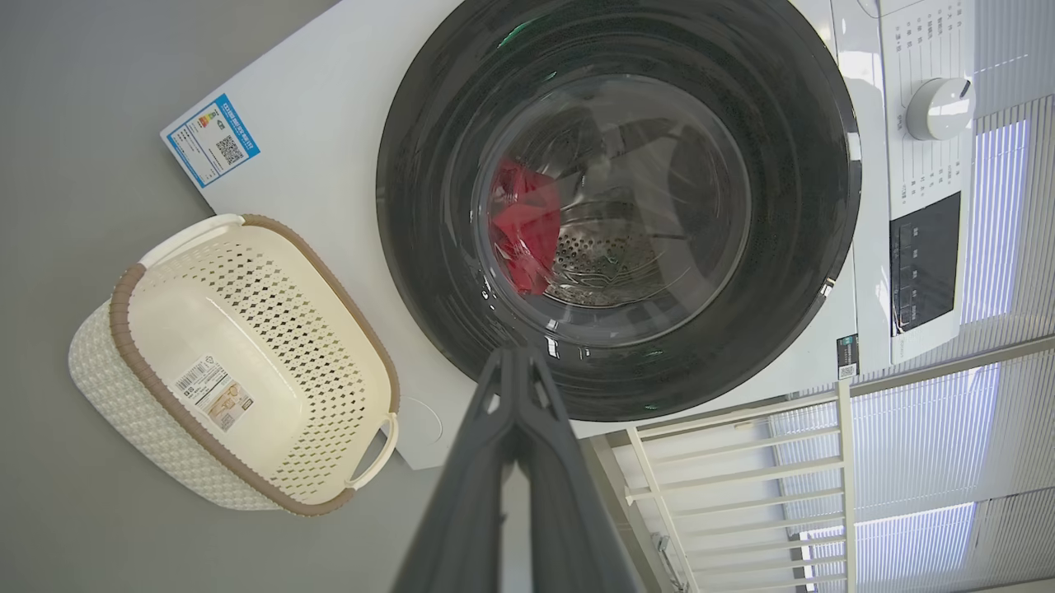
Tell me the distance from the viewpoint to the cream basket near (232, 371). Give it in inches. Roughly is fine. 17 inches, roughly.
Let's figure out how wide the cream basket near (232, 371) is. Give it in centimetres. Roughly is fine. 27 centimetres, roughly.
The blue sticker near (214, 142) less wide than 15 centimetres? Yep.
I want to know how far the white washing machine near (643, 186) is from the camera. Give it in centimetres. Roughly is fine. It's about 43 centimetres away.
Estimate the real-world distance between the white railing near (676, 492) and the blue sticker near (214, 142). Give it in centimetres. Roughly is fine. About 159 centimetres.
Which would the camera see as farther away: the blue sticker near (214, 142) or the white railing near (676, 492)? The white railing, I'd say.
